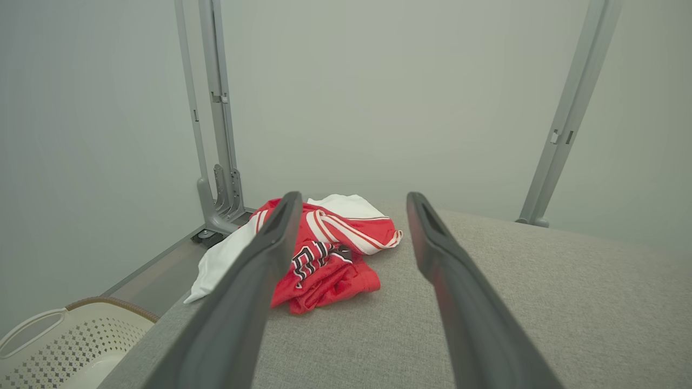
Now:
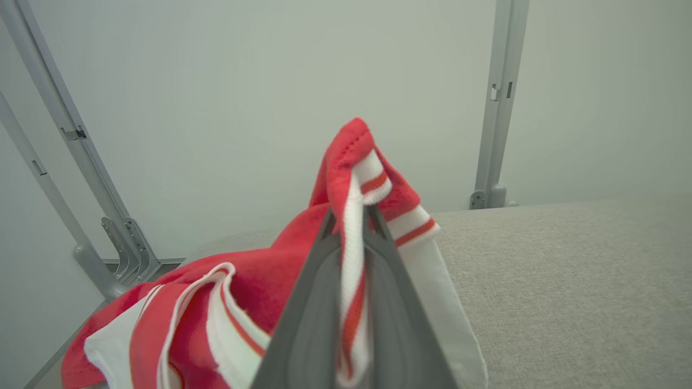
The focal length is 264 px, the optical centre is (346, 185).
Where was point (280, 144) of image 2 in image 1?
[364, 140]
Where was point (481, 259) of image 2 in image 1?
[506, 244]
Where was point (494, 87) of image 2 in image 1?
[555, 132]
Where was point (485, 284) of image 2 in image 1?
[504, 256]
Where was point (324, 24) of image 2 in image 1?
[426, 57]
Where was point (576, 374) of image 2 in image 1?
[548, 308]
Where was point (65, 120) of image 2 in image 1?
[216, 86]
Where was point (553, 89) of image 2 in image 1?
[610, 145]
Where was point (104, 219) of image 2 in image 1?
[216, 166]
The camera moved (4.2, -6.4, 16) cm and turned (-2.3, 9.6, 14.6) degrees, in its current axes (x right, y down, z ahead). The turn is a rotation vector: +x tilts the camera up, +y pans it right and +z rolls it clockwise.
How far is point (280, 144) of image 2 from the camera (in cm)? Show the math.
Same point in image 1: (364, 140)
Lens distortion: small
Without the rotation = (364, 140) rotated by (2.3, -9.6, -14.6) degrees = (307, 131)
Parallax in x = 307 - 280 = 27 px
Pixels from centre = 307 - 346 = -39 px
Depth = (focal length × move right - pixels from centre × move ahead) / parallax = (264 × 4.2 - (-39) × 16) / 27 = (1108.8 - (-624)) / 27 = 1732.8 / 27 = 64.2 cm
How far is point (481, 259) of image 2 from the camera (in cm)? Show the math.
Same point in image 1: (506, 244)
Lens distortion: small
Without the rotation = (506, 244) rotated by (2.3, -9.6, -14.6) degrees = (458, 196)
Parallax in y = 196 - 259 = -63 px
Pixels from centre = 196 - 185 = 11 px
Depth = (focal length × move down - pixels from centre × move ahead) / parallax = (264 × (-6.4) - 11 × 16) / (-63) = (-1689.6 - 176) / (-63) = -1865.6 / (-63) = 29.6 cm
